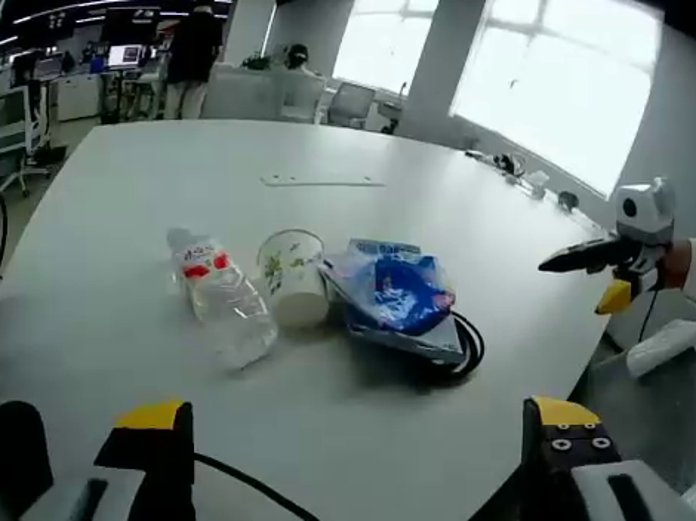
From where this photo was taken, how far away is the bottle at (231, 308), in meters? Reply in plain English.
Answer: 0.242 meters, roughly.
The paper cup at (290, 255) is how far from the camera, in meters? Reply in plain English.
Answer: It's roughly 0.294 meters from the lens.
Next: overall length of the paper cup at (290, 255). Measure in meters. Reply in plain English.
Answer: close to 0.098 meters
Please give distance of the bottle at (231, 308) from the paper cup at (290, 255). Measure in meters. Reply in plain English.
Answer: They're about 0.080 meters apart.
